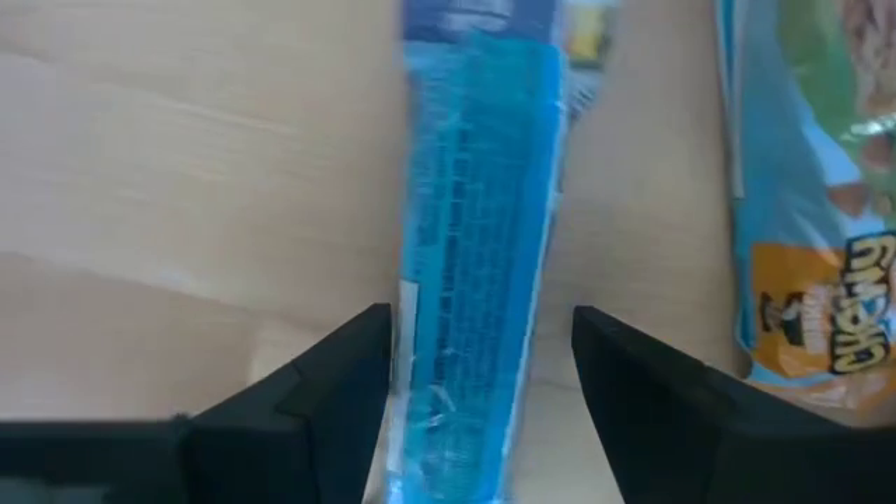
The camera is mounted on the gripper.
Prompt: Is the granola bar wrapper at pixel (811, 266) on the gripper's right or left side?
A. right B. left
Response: A.

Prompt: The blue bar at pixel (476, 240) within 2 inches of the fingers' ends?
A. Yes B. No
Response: A.

